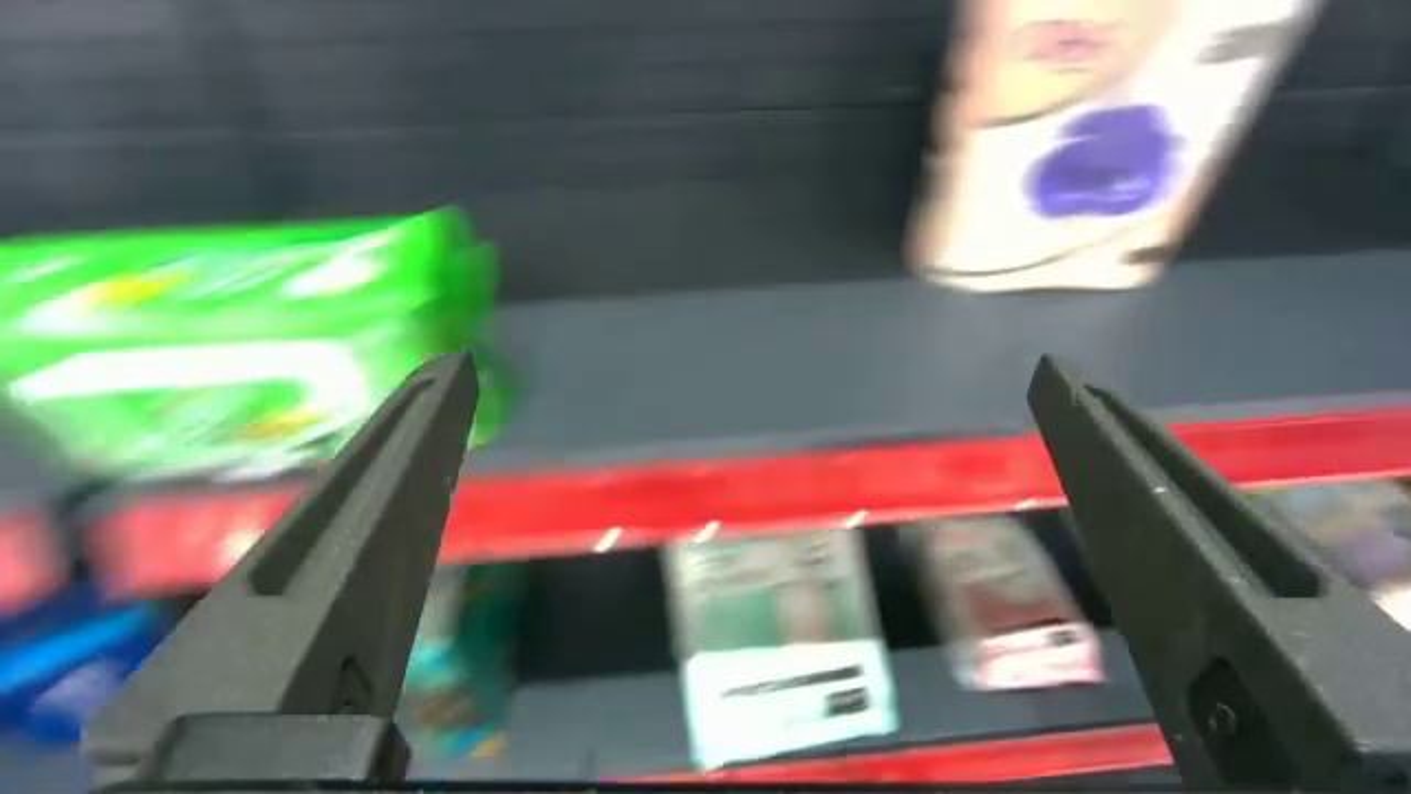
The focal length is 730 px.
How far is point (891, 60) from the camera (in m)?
0.551
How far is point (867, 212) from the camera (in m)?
0.543
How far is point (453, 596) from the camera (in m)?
0.567
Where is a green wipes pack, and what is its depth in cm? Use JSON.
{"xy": [208, 345], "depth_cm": 28.8}
